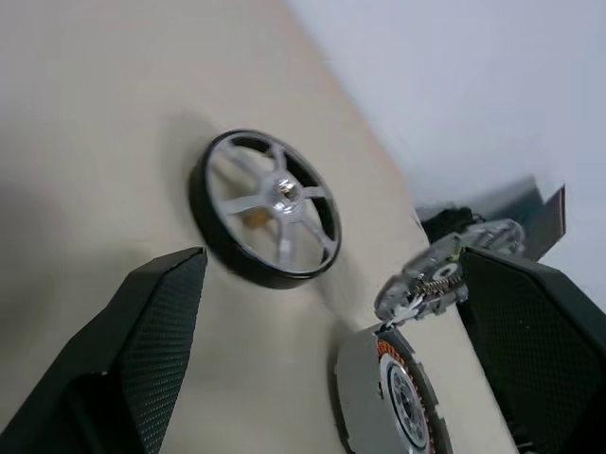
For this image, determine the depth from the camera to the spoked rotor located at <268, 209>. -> About 17.6 centimeters
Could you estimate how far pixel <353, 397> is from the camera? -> About 18.0 centimeters
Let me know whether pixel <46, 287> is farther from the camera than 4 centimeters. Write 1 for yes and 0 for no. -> 1
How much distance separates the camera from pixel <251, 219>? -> About 18.6 centimeters
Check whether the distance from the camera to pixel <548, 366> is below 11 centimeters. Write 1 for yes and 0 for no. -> 1
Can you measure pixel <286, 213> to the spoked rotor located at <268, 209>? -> About 1.0 centimeters
